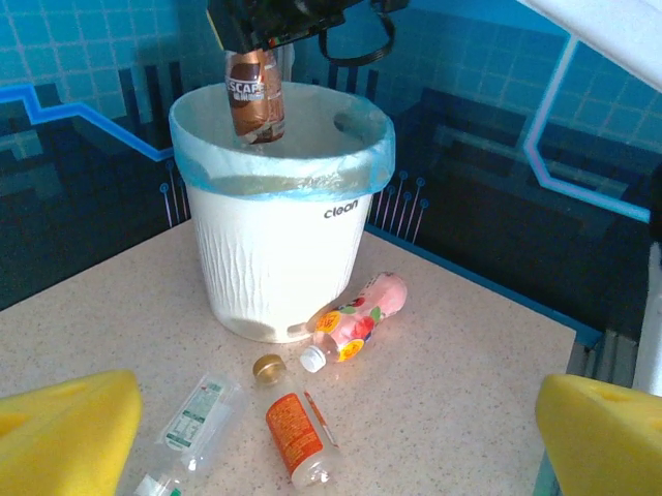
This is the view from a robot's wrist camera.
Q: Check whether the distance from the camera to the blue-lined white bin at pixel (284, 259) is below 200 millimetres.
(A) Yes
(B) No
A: (B)
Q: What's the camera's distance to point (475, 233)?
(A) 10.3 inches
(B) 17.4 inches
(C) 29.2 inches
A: (C)
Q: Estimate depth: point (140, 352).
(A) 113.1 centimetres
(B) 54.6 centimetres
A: (B)
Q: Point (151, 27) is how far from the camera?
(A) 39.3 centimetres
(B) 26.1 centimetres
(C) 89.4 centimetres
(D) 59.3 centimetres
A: (D)
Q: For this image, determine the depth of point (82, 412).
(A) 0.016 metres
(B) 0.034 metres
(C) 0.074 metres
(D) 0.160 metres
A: (C)
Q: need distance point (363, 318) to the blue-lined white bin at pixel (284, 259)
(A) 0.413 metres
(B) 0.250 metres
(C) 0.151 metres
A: (C)
